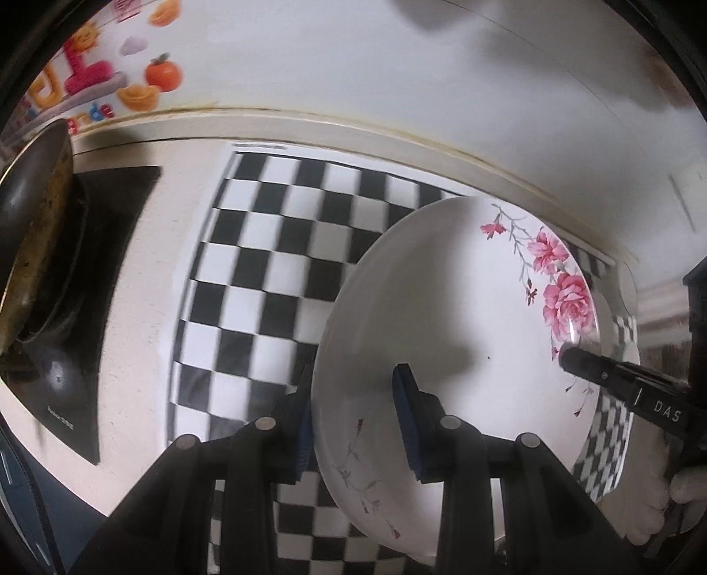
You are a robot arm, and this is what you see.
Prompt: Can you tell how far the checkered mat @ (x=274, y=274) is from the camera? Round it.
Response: Around 12in

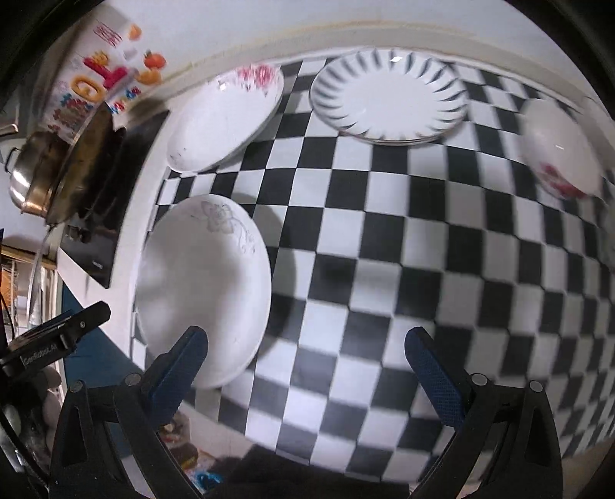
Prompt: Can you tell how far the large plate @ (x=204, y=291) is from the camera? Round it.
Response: Around 11in

